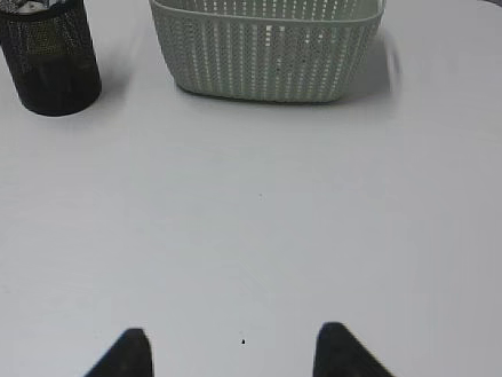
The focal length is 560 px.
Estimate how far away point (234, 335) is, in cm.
38.0
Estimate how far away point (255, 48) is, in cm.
48.0
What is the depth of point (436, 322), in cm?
38.7
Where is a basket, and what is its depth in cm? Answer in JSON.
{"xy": [268, 47], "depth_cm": 47.8}
